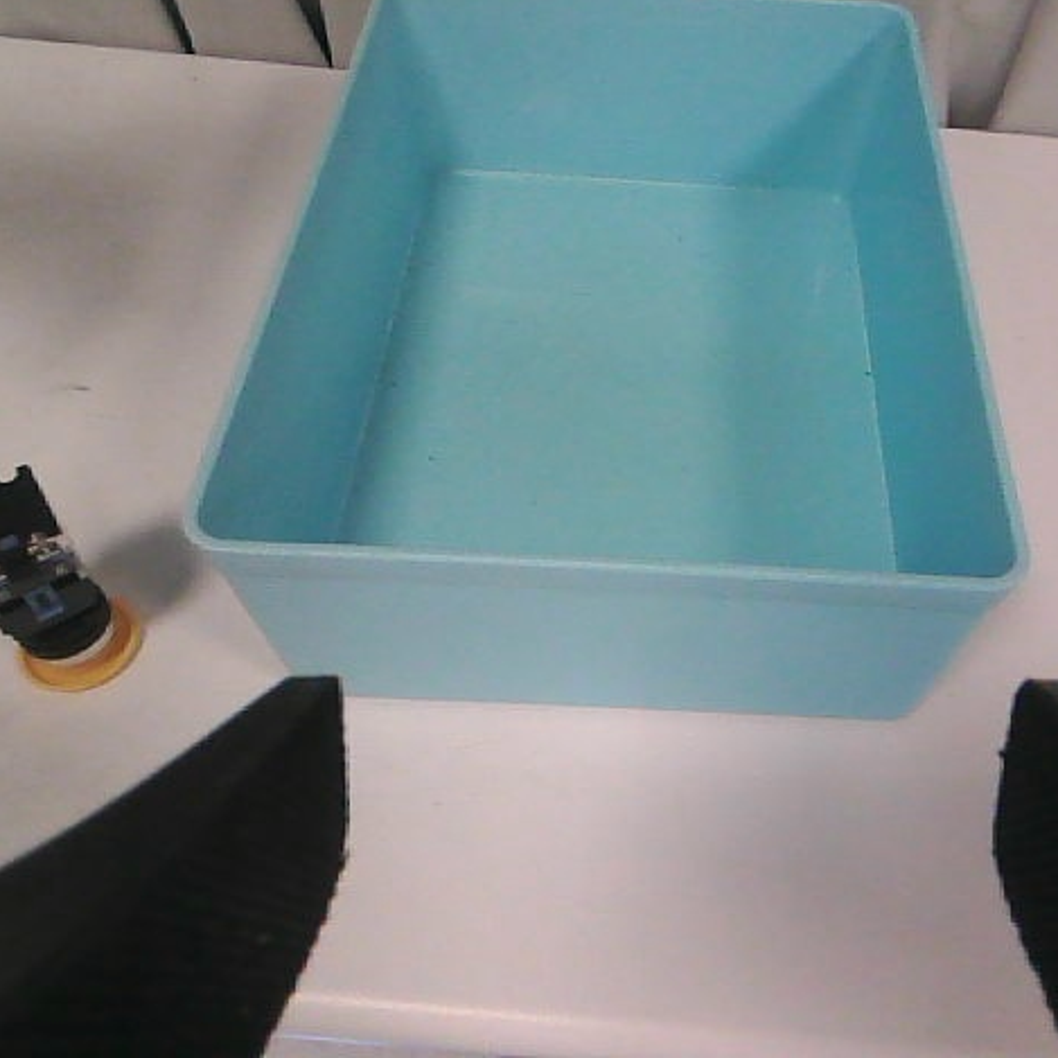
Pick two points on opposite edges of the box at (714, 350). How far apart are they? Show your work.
Actual size ≈ 23.7 cm
Endpoints: (259, 326), (985, 365)
Size in the image = sqrt((985 - 259)^2 + (365 - 326)^2) = 727 px
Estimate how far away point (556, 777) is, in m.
0.380
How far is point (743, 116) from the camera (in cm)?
53.8
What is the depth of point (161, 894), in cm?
7.7
